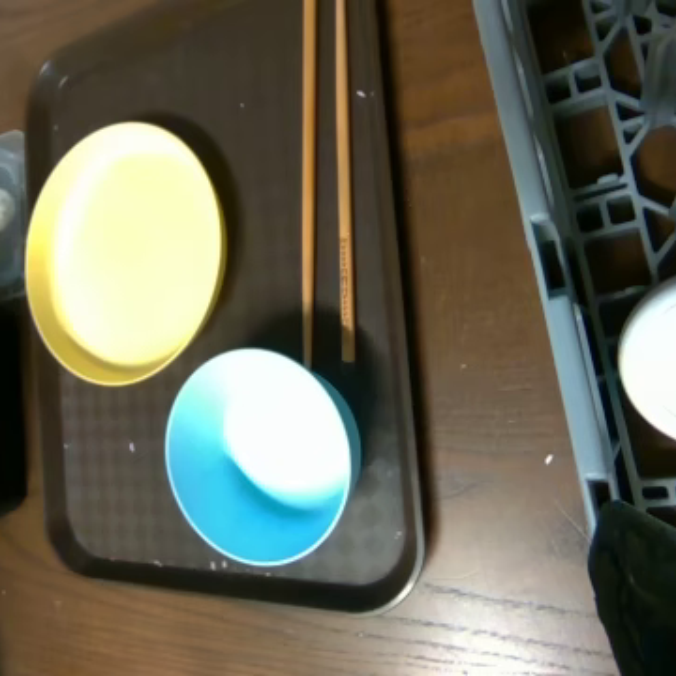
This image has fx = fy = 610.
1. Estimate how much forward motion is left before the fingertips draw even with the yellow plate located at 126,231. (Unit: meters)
0.365
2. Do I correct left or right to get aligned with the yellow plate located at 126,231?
left
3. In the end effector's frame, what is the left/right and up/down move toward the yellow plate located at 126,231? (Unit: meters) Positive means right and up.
-0.113, -0.045
